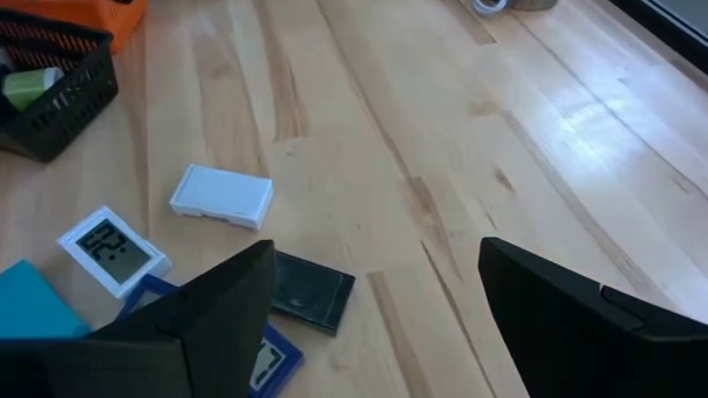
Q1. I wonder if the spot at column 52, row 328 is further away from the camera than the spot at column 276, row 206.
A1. nope

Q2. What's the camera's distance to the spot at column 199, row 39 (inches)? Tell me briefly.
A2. Around 15.0 in.

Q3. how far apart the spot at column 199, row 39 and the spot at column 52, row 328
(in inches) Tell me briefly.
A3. Around 11.5 in.

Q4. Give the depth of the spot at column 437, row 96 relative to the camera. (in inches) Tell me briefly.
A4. About 13.7 in from the camera.

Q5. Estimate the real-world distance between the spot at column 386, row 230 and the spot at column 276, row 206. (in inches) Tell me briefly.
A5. Straight line: 3.2 in.

